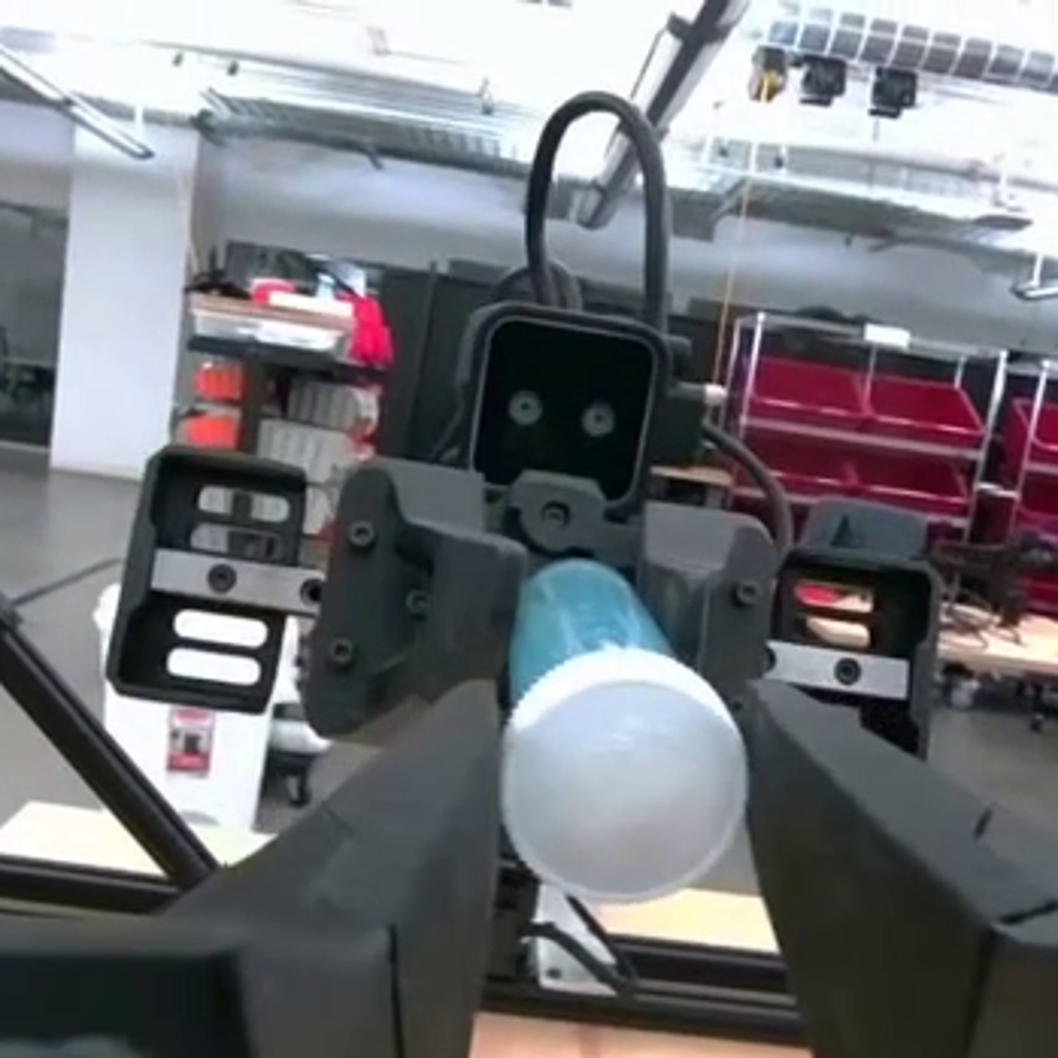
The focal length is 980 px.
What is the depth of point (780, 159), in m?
4.746
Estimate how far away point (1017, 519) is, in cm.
410.6
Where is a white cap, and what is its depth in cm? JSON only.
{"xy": [626, 783], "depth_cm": 10.1}
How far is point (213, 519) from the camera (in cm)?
22.4
